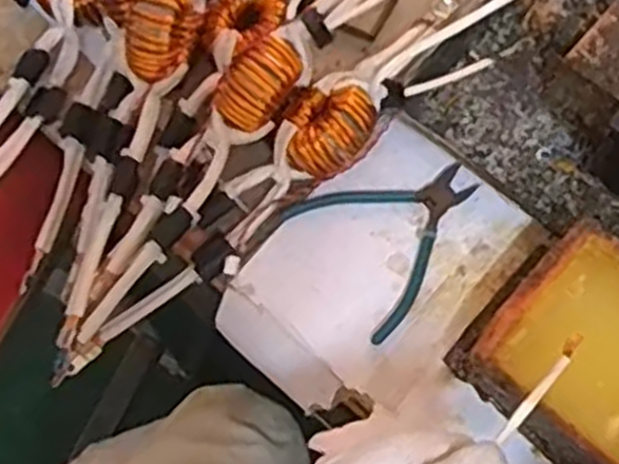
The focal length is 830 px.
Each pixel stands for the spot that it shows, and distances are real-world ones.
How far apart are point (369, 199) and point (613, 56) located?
0.680 feet

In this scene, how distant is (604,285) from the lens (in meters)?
0.555

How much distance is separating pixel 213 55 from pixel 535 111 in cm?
26.9

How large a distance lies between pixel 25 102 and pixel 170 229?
0.621 ft

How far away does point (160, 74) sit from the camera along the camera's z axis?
658 mm

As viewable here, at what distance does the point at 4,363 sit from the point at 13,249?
805mm

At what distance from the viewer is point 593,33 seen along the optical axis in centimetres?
61.7

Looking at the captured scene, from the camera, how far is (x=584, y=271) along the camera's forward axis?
0.558m

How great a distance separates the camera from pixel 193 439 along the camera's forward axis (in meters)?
0.736

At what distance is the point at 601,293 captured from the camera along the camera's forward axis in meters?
0.554

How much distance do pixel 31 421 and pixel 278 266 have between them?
1053 millimetres

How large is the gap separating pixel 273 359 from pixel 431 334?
0.120m

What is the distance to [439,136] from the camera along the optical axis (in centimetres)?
65.6

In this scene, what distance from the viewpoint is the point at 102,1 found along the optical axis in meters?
0.701

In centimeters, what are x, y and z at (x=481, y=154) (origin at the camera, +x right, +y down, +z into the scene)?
(13.7, -6.0, 65.6)

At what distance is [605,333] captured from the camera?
548mm

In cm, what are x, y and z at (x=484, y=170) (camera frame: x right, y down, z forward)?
(13.8, -4.7, 65.0)

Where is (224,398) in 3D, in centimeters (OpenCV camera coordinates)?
(-7.8, 15.4, 75.6)
